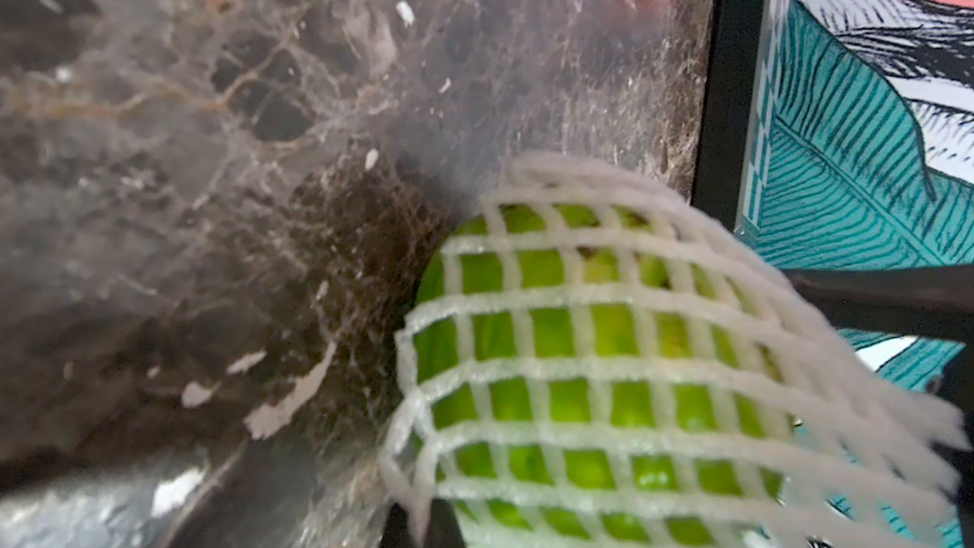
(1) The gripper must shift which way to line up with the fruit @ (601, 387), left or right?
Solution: right
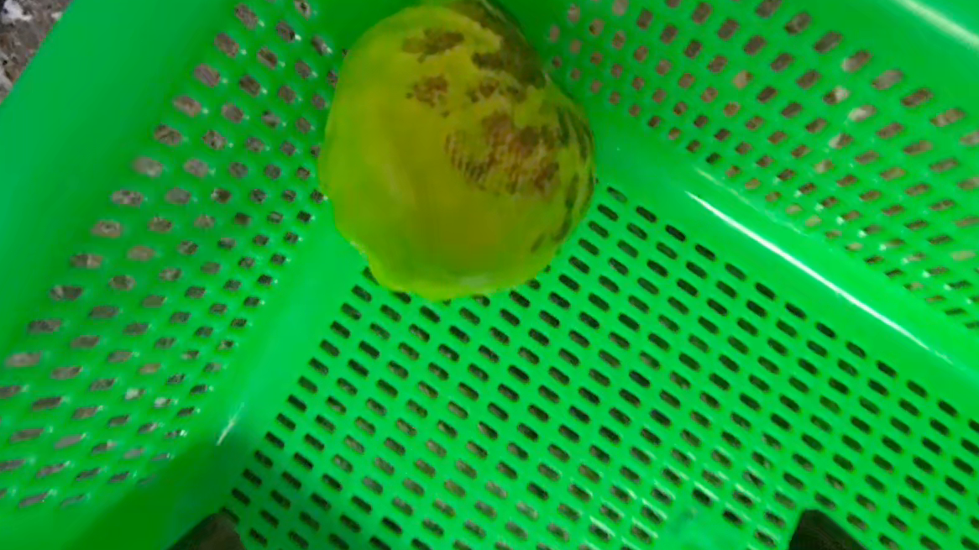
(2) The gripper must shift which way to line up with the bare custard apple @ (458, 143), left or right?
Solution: left
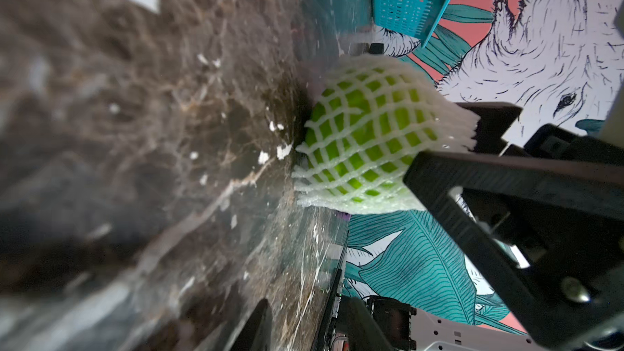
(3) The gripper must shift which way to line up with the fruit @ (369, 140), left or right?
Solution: right
